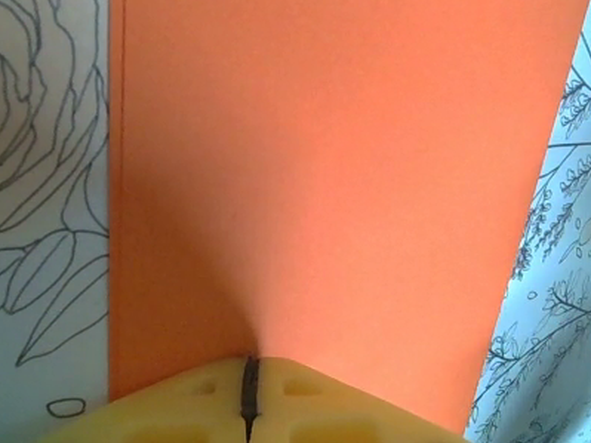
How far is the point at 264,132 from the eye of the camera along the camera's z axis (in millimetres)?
77

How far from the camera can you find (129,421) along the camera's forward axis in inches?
2.78

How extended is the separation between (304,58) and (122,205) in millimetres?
31

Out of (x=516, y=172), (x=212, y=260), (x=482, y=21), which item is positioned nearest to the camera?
(x=212, y=260)

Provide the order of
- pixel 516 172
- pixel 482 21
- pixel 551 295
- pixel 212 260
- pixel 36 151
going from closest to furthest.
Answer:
pixel 36 151
pixel 212 260
pixel 482 21
pixel 516 172
pixel 551 295

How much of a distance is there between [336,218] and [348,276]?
1.3cm

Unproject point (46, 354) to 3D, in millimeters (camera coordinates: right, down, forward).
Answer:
(-30, 16, 68)

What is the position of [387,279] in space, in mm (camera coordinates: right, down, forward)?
(17, 11, 111)

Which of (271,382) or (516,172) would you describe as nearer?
(271,382)

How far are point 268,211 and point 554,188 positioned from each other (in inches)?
3.70

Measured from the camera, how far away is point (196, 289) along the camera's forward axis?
0.262ft

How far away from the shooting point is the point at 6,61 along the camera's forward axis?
52 mm

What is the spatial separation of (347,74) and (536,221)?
0.281ft

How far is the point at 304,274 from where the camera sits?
94 millimetres

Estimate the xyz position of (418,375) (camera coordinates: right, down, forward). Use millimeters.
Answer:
(27, 34, 134)

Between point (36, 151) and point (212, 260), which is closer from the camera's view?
point (36, 151)

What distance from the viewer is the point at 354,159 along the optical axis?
0.300 ft

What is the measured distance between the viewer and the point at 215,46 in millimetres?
67

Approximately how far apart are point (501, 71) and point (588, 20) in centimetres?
3.3

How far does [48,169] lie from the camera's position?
0.06m

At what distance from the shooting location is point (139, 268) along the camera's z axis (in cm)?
7.2

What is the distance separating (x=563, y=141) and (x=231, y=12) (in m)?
0.10

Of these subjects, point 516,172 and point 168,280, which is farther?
point 516,172
